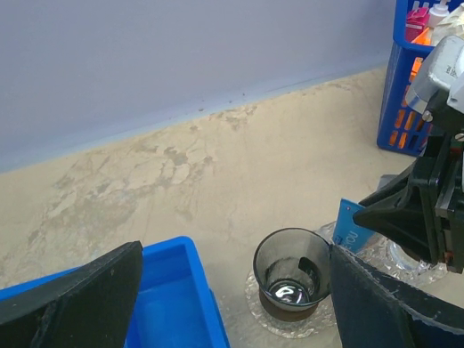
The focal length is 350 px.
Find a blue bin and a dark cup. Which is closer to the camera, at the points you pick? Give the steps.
Blue bin: at (402, 130), depth ~ 52.8 cm
Dark cup: at (292, 256), depth ~ 38.4 cm
Comparison: 38.4 < 52.8
Answer: dark cup
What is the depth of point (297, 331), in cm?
40.4
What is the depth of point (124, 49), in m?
0.526
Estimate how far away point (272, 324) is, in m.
0.410
